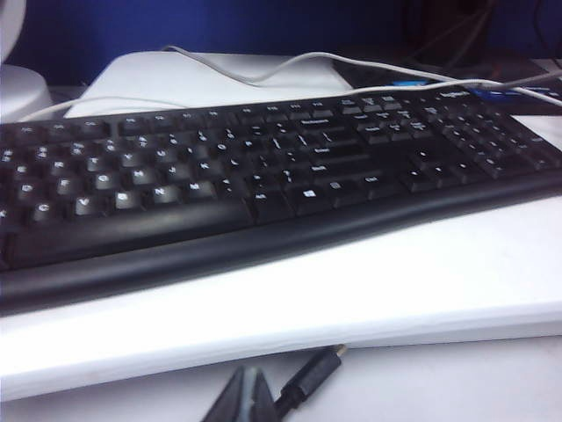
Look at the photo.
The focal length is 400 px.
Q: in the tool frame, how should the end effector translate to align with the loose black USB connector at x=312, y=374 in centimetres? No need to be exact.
2 cm right, 8 cm down
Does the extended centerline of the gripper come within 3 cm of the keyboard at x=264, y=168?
Yes
